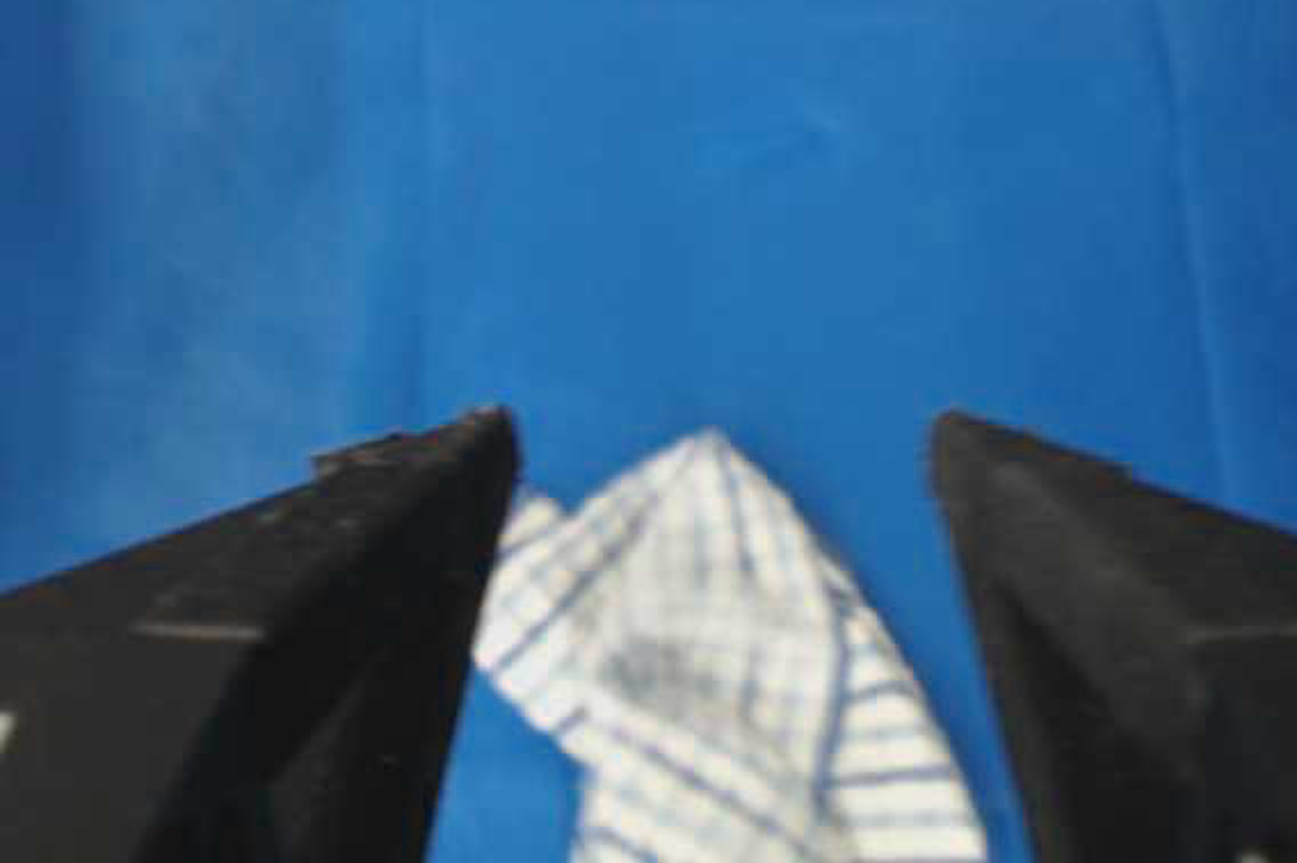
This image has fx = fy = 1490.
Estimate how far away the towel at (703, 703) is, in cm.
46.7
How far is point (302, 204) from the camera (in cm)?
52.5
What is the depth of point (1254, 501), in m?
0.506
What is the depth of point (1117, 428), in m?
0.513
